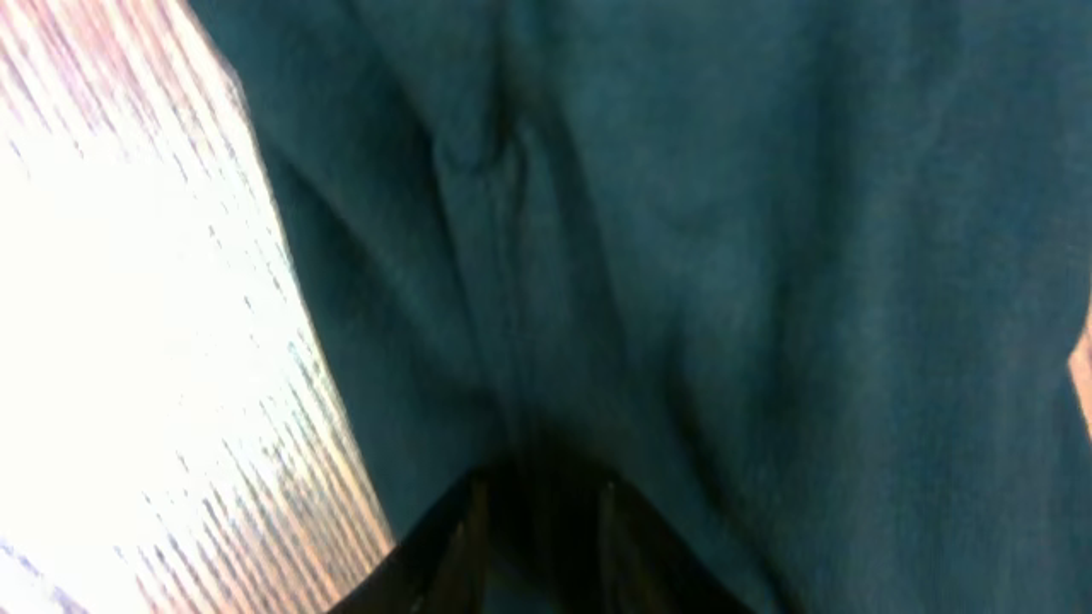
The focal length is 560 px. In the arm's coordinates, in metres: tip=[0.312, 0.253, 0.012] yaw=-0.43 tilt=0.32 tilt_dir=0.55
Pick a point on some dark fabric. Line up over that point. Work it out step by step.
Dark fabric: pixel (688, 227)
Spot straight below the gripper: (530, 479)
Error right in the image ≈ 0.031 m
Error up in the image ≈ 0.047 m
Image right, in the arm's axes = (cos(yaw), sin(yaw)) = (cos(-0.43), sin(-0.43)) = (0.909, -0.417)
Image up, in the arm's axes = (-sin(yaw), cos(yaw)) = (0.417, 0.909)
Move = error right * image right + error up * image up = 0.031 * (0.909, -0.417) + 0.047 * (0.417, 0.909) = (0.048, 0.030) m
New position = tip + move = (0.312, 0.253) + (0.048, 0.030) = (0.360, 0.283) m
Distance to move = sqrt(0.048^2 + 0.030^2) = 0.057 m
Lined up to begin with (within 0.02 m)? 0.057 >= 0.02, so no
